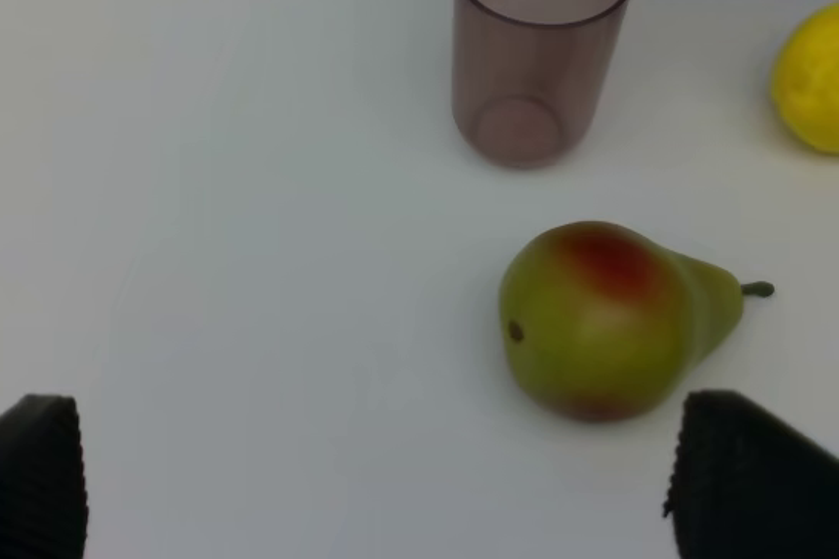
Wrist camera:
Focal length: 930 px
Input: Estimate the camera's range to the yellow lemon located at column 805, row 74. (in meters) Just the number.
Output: 0.399
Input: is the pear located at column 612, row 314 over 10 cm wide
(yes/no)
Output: No.
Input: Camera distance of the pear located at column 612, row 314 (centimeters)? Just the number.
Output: 31.7
